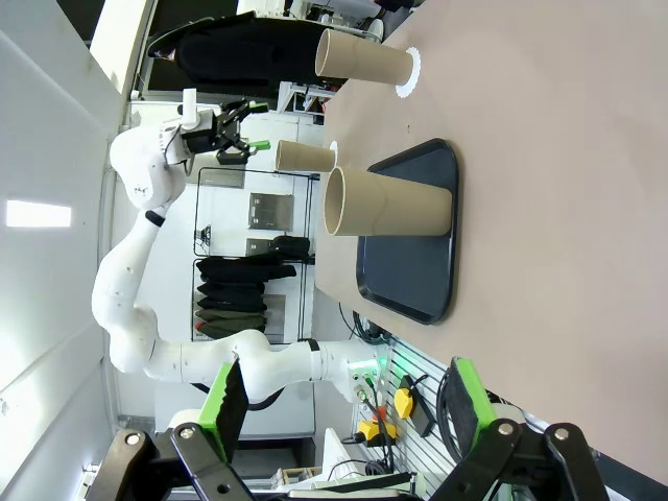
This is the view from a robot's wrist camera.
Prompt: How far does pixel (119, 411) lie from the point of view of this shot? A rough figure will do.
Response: 154 in

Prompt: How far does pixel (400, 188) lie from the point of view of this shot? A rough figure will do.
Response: 18 in

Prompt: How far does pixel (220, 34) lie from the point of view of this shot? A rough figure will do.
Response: 80 in

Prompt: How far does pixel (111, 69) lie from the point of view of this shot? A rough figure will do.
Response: 133 in

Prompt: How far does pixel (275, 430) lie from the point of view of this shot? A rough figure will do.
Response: 177 in

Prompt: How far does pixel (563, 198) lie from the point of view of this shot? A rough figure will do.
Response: 12 in

